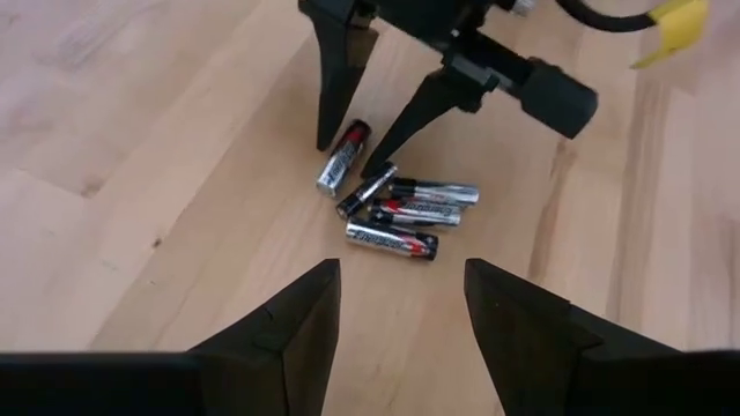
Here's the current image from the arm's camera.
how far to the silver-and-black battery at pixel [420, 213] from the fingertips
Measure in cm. About 10 cm.
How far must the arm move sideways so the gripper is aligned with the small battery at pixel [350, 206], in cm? 2 cm to the left.
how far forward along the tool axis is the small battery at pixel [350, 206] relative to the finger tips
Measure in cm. About 10 cm.
